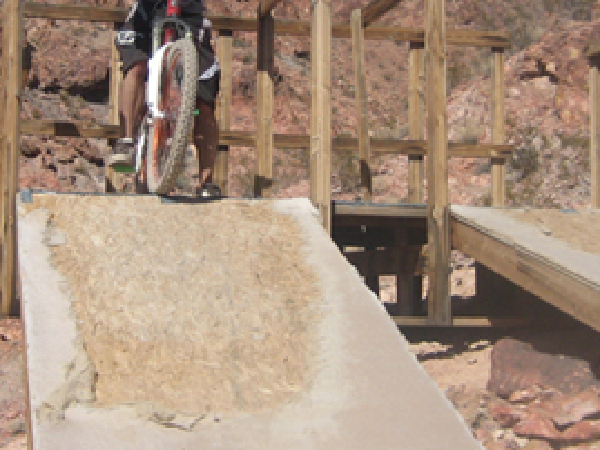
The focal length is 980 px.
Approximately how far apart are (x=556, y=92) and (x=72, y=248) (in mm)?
17153

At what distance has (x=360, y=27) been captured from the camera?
617 cm

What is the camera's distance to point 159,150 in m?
5.03

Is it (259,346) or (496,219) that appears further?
(496,219)

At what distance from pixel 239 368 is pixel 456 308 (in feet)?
10.6

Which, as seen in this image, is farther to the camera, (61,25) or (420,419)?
(61,25)

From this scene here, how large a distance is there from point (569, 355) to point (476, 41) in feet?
9.45

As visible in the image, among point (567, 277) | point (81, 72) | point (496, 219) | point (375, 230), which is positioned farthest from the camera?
point (81, 72)

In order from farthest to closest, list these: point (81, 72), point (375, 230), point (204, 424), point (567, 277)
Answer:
point (81, 72) → point (375, 230) → point (567, 277) → point (204, 424)

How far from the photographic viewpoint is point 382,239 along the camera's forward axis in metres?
6.62

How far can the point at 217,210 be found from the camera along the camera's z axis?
15.9 feet

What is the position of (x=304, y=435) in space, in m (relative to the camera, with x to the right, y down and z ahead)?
(0.01, 0.70, 3.35)

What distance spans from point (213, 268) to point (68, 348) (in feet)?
2.84

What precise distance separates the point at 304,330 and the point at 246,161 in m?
23.8

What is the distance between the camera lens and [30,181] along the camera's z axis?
22.9m

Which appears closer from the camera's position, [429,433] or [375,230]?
[429,433]

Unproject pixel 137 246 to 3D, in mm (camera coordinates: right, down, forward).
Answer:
(-719, 89, 4360)

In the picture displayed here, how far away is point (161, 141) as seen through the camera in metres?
5.01

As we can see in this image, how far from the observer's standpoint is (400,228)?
20.7ft

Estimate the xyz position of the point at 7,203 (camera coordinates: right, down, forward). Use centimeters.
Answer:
(-157, -12, 527)

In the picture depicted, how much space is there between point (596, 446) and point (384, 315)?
0.95m

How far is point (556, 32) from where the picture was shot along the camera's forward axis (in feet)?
70.7

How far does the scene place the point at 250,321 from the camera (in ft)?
13.0
